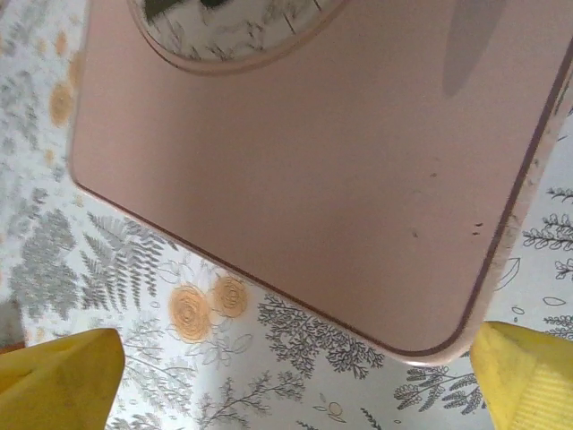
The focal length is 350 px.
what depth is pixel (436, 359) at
approximately 8.3 cm

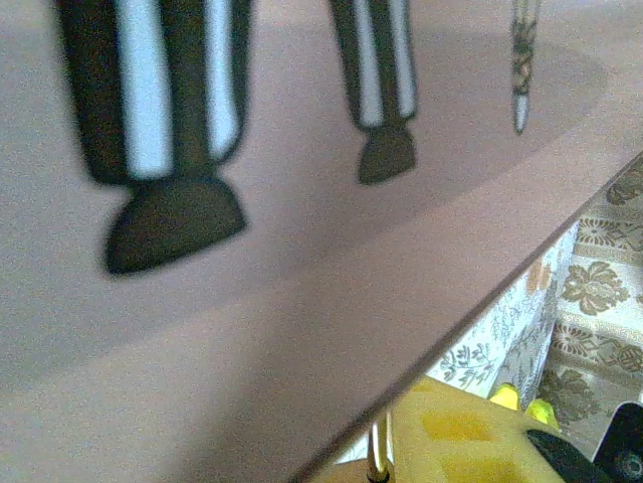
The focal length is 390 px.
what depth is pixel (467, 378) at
approximately 28.5 cm

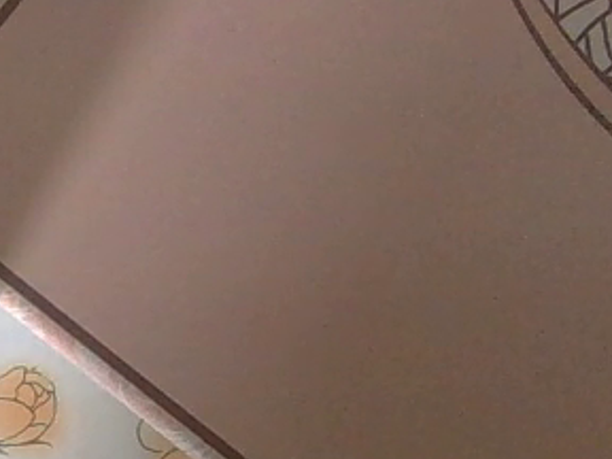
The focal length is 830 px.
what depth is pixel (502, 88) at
approximately 10.2 cm

